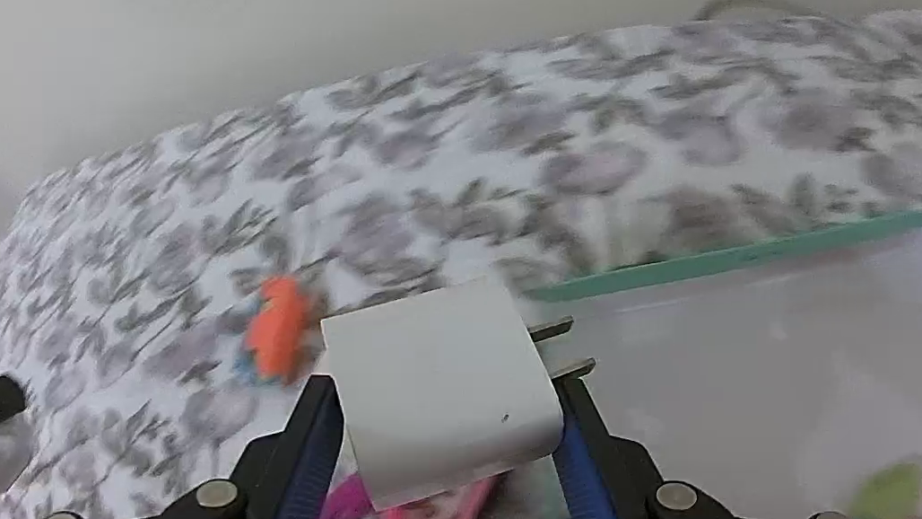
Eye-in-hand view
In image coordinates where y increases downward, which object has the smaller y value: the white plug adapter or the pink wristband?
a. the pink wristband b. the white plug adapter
b. the white plug adapter

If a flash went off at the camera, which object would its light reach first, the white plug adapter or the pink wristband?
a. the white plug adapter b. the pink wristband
a. the white plug adapter

